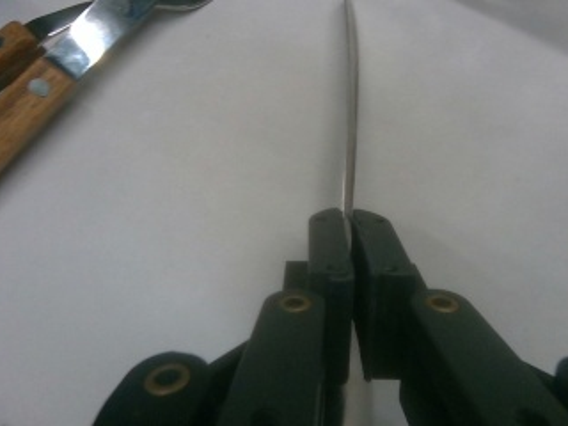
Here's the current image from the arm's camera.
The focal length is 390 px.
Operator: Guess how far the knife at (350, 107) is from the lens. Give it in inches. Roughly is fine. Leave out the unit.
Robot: 6
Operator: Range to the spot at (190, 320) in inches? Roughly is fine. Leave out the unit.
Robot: 5
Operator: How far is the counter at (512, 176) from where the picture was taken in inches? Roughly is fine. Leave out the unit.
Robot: 5
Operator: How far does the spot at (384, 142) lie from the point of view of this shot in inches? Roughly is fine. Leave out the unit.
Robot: 5
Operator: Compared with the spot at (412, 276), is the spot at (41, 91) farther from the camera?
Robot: yes
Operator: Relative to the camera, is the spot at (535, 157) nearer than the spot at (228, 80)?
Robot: yes
